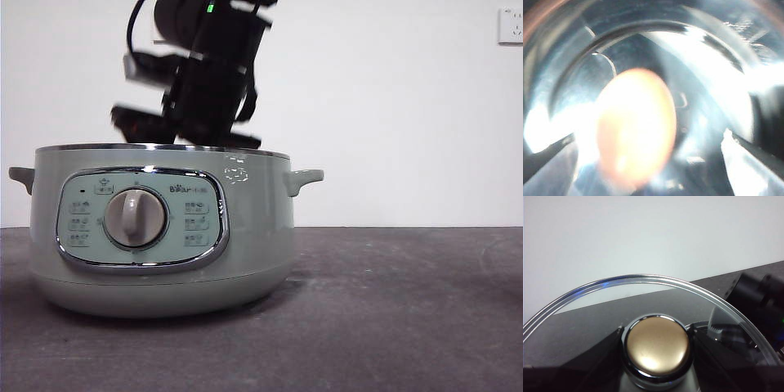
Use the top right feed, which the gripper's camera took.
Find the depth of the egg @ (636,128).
12.2 centimeters.
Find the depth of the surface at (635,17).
17.7 centimeters.
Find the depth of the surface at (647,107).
12.3 centimeters.
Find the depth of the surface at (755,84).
18.0 centimeters.
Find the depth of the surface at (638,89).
12.3 centimeters.
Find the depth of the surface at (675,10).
17.1 centimeters.
